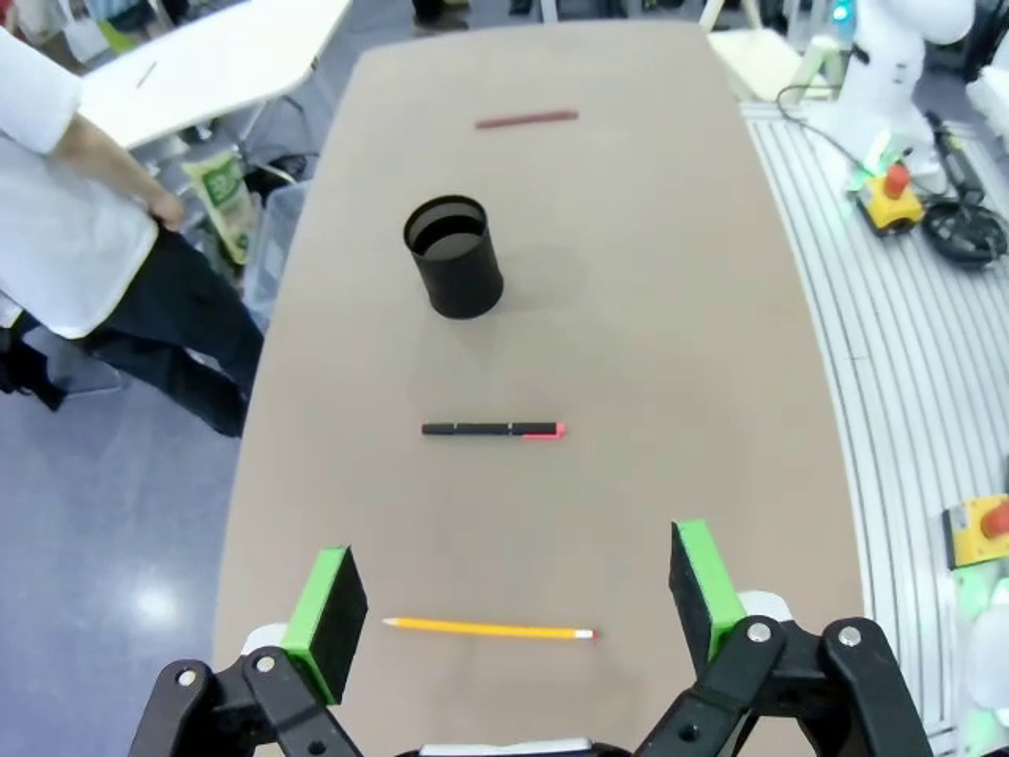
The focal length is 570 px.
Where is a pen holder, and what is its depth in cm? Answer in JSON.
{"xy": [454, 256], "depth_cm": 55.7}
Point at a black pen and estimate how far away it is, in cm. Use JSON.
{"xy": [489, 428], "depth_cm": 52.6}
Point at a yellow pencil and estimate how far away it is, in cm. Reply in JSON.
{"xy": [489, 630], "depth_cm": 44.7}
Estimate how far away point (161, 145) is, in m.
2.605
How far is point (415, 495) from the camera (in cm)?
51.5
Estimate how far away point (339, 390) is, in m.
0.577
